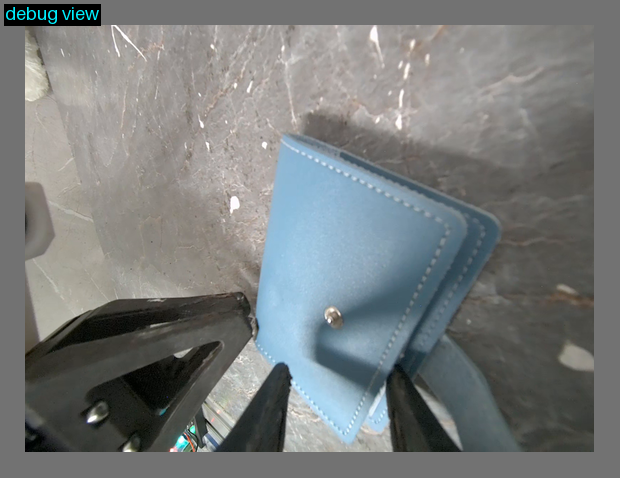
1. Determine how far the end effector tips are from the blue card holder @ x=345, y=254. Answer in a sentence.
The Euclidean distance from the gripper fingertips to the blue card holder @ x=345, y=254 is 48 millimetres.
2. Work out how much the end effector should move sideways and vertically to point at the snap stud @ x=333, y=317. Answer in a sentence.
Aiming the tool tip at the snap stud @ x=333, y=317 without moving forward requires 1 millimetre to the left and 22 millimetres up.
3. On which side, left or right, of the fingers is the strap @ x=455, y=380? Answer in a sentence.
To bring the tool in line with the strap @ x=455, y=380, nudge it right.
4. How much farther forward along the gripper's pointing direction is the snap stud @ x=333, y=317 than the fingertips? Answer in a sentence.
The gripper's remaining advance to be level with the snap stud @ x=333, y=317 is 7 millimetres.
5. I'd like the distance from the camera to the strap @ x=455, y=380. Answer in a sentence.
In camera coordinates, the strap @ x=455, y=380 has a depth of 78 millimetres.
